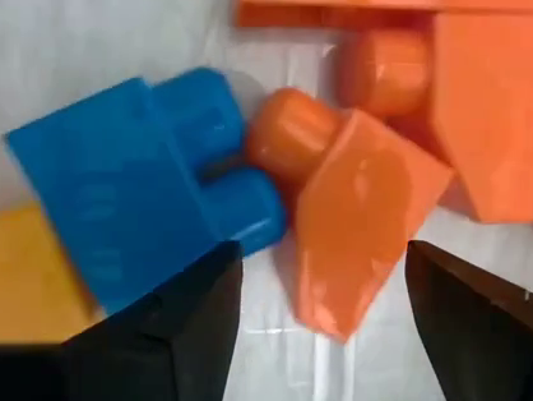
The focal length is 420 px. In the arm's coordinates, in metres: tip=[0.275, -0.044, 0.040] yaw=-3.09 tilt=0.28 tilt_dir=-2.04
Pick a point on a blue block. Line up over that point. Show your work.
Blue block: pixel (114, 155)
Going straight down, the gripper lands at: (312, 249)
Offset right in the picture ≈ -0.055 m
Offset up in the picture ≈ 0.028 m
Picture right, in the arm's axes = (cos(yaw), sin(yaw)) = (cos(-3.09), sin(-3.09)) = (-0.999, -0.052)
Picture up, in the arm's axes = (-sin(yaw), cos(yaw)) = (0.052, -0.999)
Move = offset right * picture right + offset up * picture up = -0.055 * (-0.999, -0.052) + 0.028 * (0.052, -0.999) = (0.056, -0.025) m
Target = tip + move = (0.275, -0.044) + (0.056, -0.025) = (0.331, -0.069) m
Length of the move = sqrt(0.056^2 + (-0.025)^2) = 0.061 m
Already lined up (within 0.02 m)? 0.061 >= 0.02, so no
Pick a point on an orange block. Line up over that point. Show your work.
Orange block: pixel (369, 181)
Going straight down, the gripper lands at: (312, 249)
Offset right in the picture ≈ 0.017 m
Offset up in the picture ≈ 0.020 m
Picture right, in the arm's axes = (cos(yaw), sin(yaw)) = (cos(-3.09), sin(-3.09)) = (-0.999, -0.052)
Picture up, in the arm's axes = (-sin(yaw), cos(yaw)) = (0.052, -0.999)
Move = offset right * picture right + offset up * picture up = 0.017 * (-0.999, -0.052) + 0.020 * (0.052, -0.999) = (-0.016, -0.021) m
Target = tip + move = (0.275, -0.044) + (-0.016, -0.021) = (0.259, -0.065) m
Length of the move = sqrt((-0.016)^2 + (-0.021)^2) = 0.026 m
Already lined up (within 0.02 m)? 0.026 >= 0.02, so no
